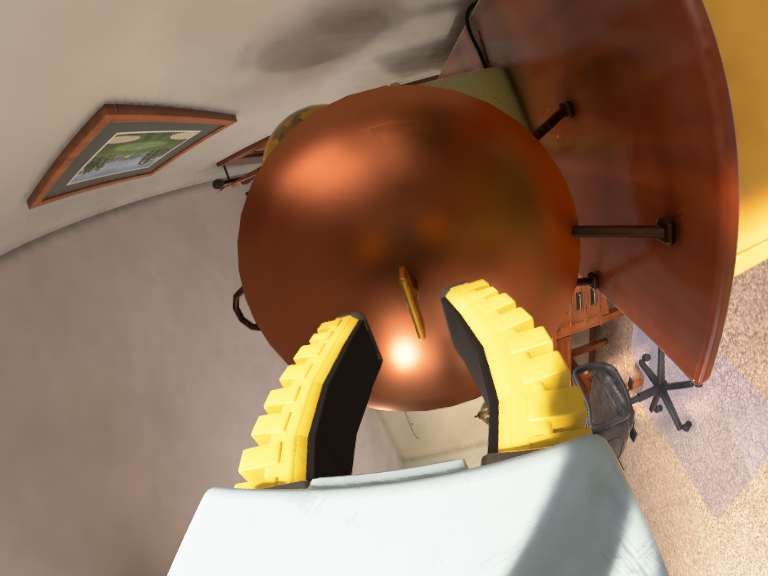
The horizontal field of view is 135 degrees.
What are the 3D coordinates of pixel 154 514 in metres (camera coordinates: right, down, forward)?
(-0.680, 0.672, 0.626)

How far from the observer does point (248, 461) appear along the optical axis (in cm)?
7.2

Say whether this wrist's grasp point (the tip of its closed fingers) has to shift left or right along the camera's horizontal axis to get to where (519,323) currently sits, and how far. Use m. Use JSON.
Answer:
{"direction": "right", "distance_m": 0.030}

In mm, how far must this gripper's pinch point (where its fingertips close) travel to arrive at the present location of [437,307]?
59

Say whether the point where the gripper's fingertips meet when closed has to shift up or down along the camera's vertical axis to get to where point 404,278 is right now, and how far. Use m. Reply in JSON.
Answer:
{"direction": "up", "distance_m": 0.024}

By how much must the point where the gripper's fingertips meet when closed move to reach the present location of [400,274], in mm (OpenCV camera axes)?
(-3, -26, 18)

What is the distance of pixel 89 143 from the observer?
303 millimetres

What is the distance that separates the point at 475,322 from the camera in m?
0.10

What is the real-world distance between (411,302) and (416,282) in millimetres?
29

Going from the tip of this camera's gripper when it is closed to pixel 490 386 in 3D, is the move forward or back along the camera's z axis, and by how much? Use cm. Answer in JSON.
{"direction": "back", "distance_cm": 6.2}

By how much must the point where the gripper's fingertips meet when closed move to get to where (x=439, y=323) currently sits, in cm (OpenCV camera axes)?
(2.3, 0.3, 5.9)

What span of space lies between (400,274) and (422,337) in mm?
34

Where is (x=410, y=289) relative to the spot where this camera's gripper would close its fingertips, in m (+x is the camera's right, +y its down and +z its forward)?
(0.001, -0.018, 0.015)

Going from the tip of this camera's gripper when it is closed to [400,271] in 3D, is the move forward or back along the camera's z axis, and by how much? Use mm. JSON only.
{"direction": "forward", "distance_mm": 21}

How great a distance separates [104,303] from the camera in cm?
72.5

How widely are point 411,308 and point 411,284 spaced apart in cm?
1.4

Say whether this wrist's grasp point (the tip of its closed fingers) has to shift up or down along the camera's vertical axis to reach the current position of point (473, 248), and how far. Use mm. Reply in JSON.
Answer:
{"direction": "up", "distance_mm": 41}

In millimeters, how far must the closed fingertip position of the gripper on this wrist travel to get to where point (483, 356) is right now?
54

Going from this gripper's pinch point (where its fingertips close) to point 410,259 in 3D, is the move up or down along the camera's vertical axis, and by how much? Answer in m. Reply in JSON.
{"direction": "up", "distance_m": 0.035}

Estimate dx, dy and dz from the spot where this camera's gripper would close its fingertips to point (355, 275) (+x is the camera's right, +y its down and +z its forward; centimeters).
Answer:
(-2.8, -2.6, 4.9)
